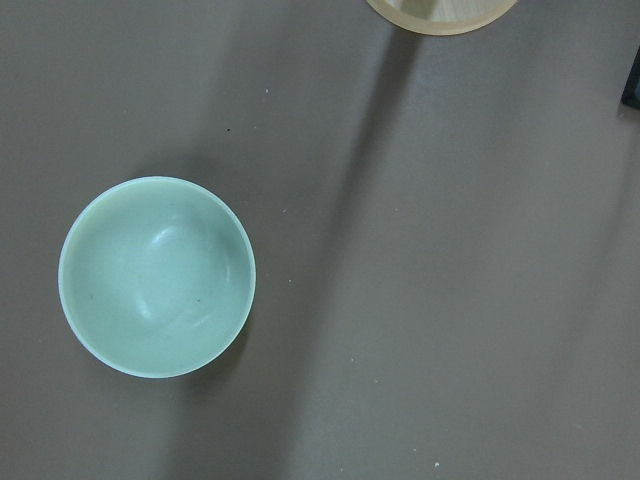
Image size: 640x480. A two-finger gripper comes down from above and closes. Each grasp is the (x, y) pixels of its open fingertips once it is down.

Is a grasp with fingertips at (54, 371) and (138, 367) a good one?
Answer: No

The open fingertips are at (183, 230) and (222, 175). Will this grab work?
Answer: Yes

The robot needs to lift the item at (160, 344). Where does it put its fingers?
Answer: [[163, 169], [167, 232]]

